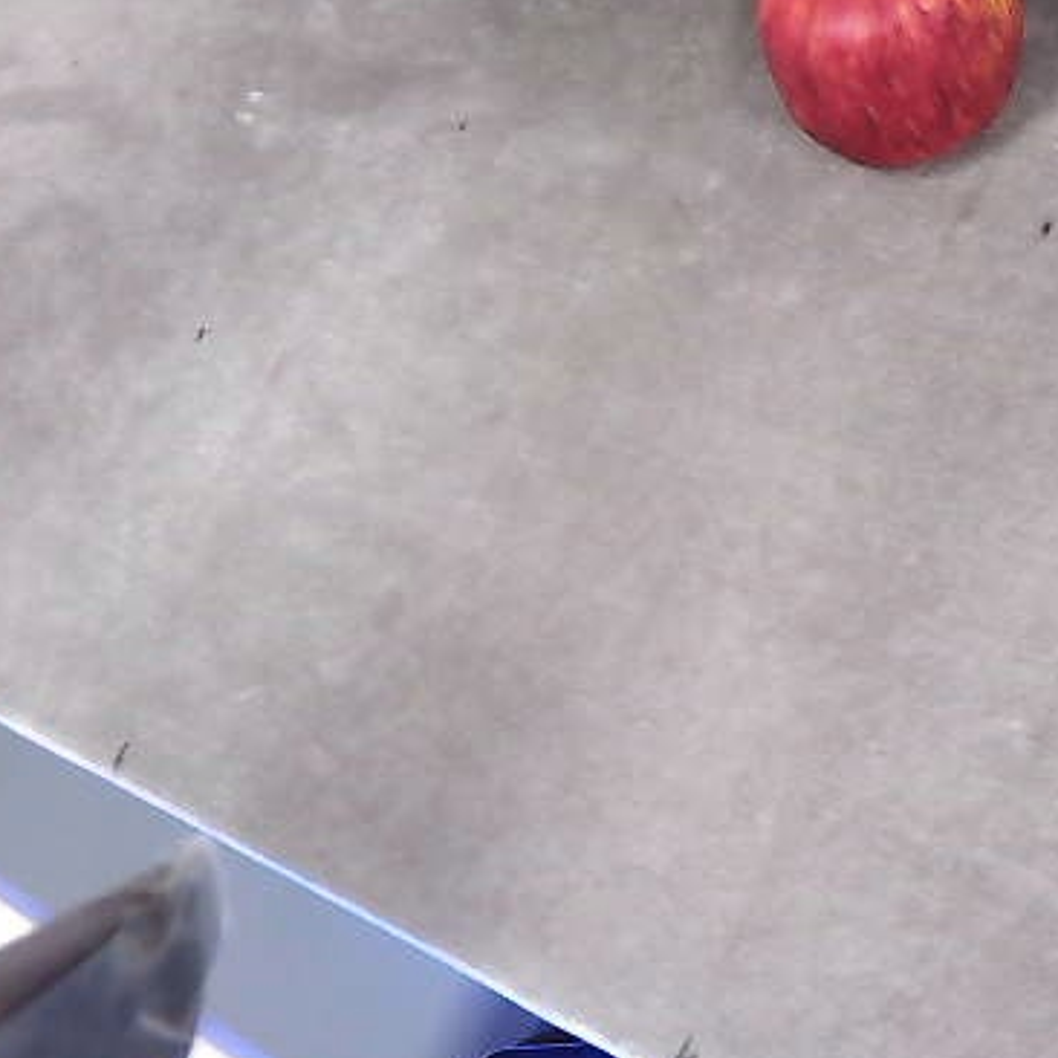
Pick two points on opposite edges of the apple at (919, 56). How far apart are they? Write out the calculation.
Real span ~ 7.1 cm
Opposite edges: (764, 56), (1021, 56)
Span in pixels = 1021 - 764 = 257 px
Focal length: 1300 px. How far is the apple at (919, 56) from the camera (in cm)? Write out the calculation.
Distance from the camera = focal length * real span / span in pixels = 1300 * 7.1 / 257 = 35.9 cm
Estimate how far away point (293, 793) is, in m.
0.40
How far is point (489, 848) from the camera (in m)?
0.37
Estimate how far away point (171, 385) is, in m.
0.48
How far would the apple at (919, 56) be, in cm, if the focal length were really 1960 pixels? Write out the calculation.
Distance from the camera = focal length * real span / span in pixels = 1960 * 7.1 / 257 = 54.1 cm
